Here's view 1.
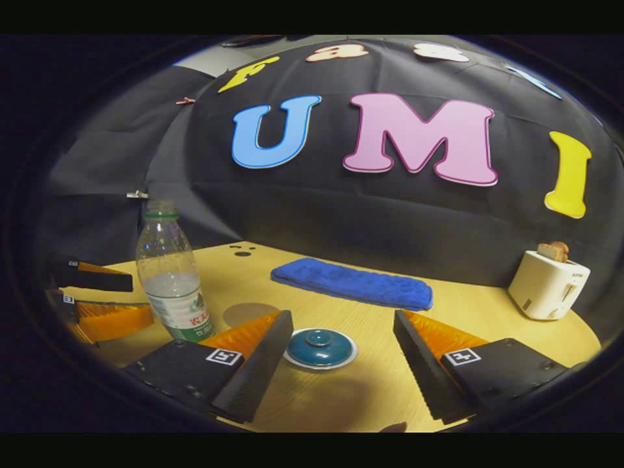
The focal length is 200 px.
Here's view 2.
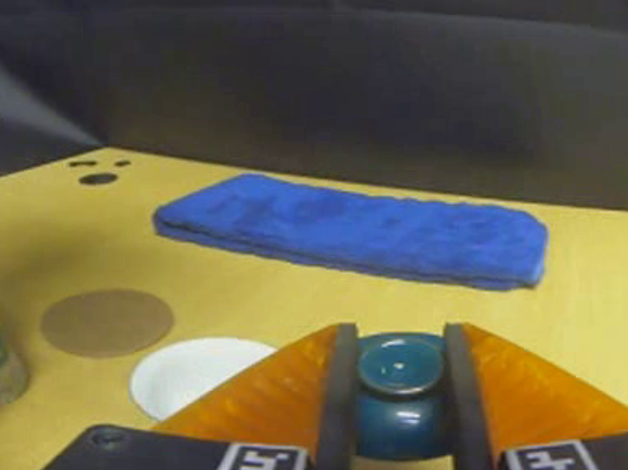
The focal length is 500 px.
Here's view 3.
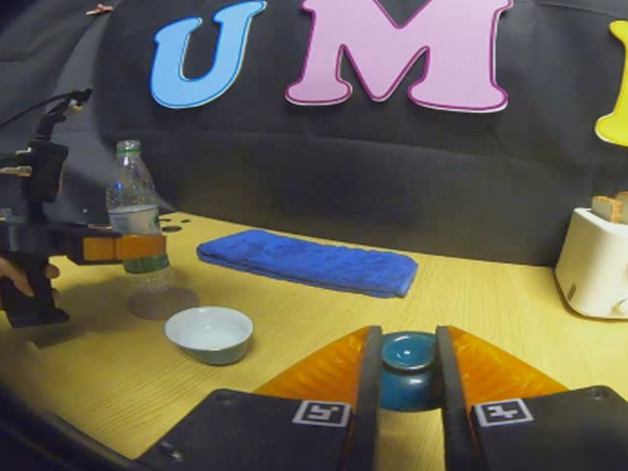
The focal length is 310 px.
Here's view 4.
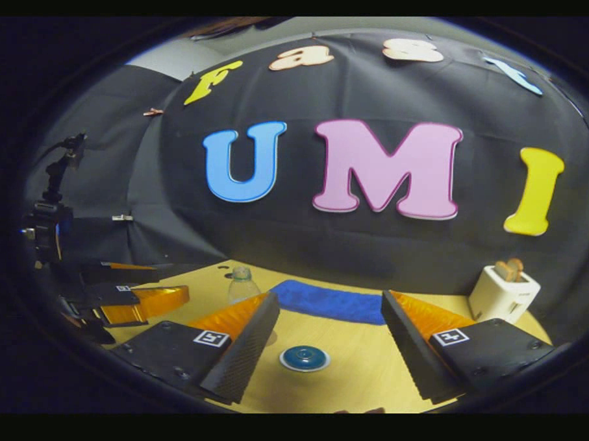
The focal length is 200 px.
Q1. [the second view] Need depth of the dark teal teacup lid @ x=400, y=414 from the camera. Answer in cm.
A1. 11.8 centimetres.

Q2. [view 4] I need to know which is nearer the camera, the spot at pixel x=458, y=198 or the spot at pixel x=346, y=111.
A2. The spot at pixel x=458, y=198.

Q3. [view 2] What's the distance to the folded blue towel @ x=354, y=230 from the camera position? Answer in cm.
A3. 43.0 centimetres.

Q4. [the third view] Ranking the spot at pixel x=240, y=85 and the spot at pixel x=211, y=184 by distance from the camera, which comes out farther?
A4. The spot at pixel x=211, y=184.

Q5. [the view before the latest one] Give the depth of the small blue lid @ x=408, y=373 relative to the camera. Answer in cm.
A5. 11.1 centimetres.

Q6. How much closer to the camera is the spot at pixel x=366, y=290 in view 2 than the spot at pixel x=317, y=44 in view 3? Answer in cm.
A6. 7.3 centimetres.

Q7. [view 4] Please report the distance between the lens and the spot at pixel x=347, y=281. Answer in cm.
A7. 55.7 centimetres.

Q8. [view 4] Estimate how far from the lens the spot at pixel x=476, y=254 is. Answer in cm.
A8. 34.9 centimetres.

